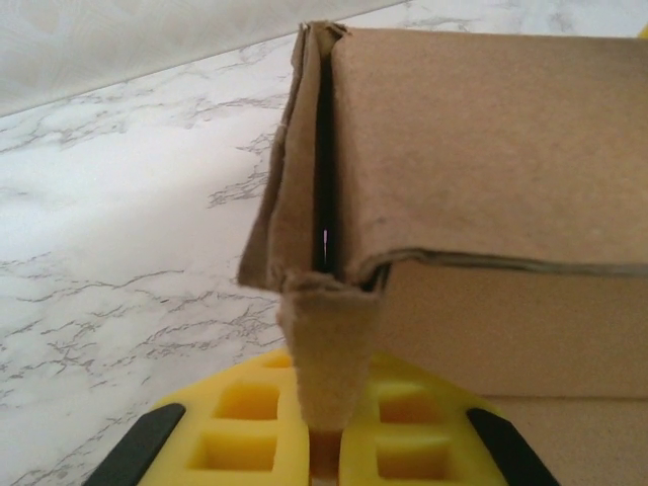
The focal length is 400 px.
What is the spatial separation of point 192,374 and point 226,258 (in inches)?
2.61

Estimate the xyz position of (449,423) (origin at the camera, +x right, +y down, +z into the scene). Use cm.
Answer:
(1.9, 2.8, 5.9)

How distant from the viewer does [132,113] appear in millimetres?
305

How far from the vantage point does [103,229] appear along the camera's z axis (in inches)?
9.30

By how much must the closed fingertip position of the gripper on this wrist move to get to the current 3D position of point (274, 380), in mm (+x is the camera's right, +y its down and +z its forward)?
(-10, -4, -23)

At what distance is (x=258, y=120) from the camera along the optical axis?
0.30 metres

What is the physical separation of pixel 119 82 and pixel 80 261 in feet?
0.62

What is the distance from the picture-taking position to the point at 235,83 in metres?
0.33

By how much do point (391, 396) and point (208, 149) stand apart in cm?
24.9

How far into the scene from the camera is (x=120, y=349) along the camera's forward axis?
0.627 ft

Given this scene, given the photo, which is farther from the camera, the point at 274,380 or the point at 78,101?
the point at 78,101

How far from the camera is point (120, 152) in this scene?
0.28m

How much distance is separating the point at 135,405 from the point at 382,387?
0.15m

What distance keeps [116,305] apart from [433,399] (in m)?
0.19

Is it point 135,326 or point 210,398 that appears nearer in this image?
point 210,398

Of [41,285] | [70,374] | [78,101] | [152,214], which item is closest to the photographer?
[70,374]

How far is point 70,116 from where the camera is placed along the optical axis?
0.30 metres

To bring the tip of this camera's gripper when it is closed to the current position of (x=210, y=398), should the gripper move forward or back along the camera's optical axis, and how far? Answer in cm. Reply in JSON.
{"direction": "back", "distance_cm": 2.9}

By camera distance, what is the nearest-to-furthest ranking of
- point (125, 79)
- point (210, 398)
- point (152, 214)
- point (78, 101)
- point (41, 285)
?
point (210, 398), point (41, 285), point (152, 214), point (78, 101), point (125, 79)

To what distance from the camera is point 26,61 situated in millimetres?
311

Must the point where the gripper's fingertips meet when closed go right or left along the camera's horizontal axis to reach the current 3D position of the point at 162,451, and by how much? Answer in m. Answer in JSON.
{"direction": "left", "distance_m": 0.023}

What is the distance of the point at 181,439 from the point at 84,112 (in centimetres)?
32.6

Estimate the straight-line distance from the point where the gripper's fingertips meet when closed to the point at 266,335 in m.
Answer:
0.11

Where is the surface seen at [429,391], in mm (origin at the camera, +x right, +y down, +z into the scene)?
(19, 26, 69)

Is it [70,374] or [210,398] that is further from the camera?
[70,374]

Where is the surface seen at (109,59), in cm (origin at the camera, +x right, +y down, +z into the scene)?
(-18.6, -15.9, 34.2)

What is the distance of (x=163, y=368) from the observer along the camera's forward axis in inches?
7.34
